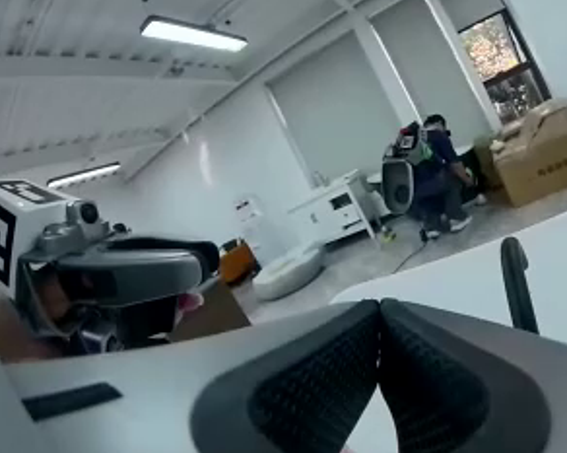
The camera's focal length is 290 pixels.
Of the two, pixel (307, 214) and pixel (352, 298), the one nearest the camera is pixel (352, 298).
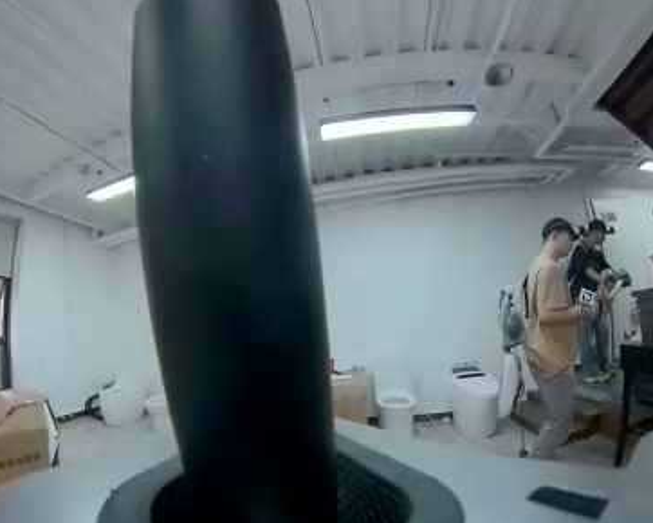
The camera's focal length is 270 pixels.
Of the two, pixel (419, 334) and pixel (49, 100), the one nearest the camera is pixel (49, 100).
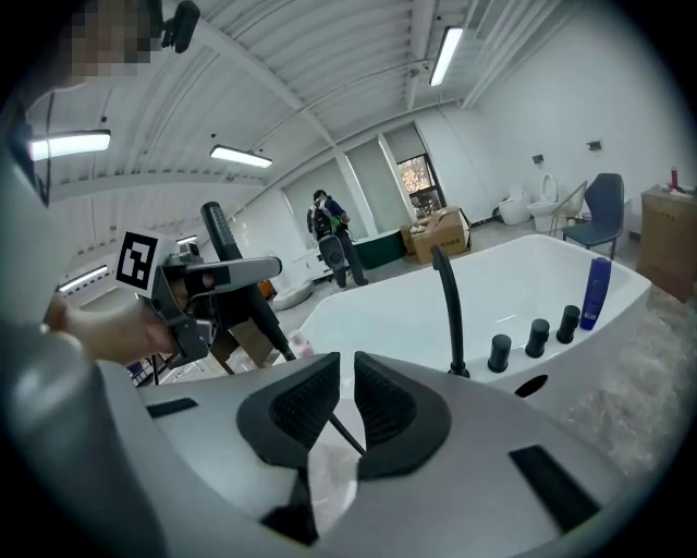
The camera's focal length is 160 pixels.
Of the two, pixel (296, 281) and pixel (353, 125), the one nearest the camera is pixel (353, 125).
